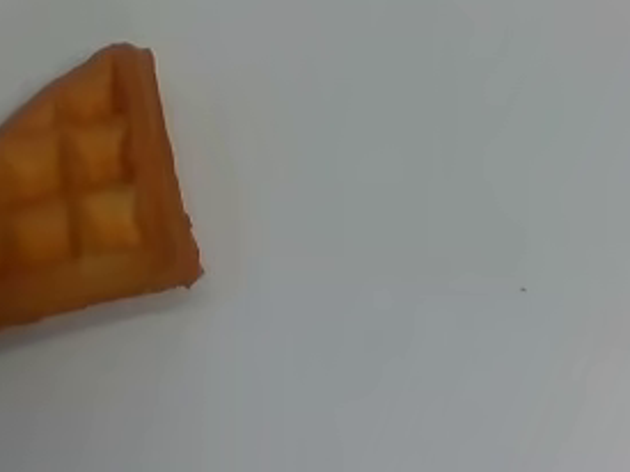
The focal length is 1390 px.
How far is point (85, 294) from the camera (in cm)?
44.1
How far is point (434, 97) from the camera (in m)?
0.487
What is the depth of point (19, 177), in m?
0.448
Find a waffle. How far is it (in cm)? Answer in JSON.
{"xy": [65, 202], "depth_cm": 44.6}
